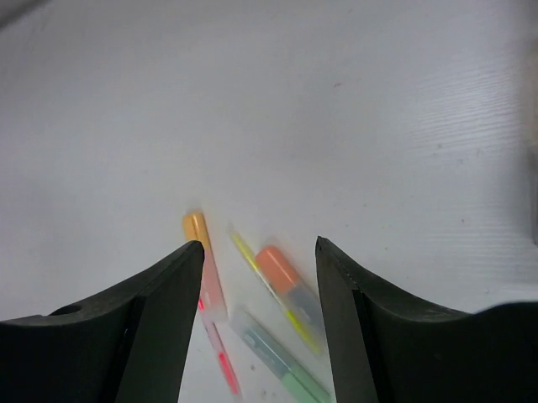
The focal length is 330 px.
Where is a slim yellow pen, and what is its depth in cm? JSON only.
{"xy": [307, 335], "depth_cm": 30.4}
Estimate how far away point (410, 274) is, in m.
0.27
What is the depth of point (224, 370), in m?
0.35
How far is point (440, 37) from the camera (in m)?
0.25
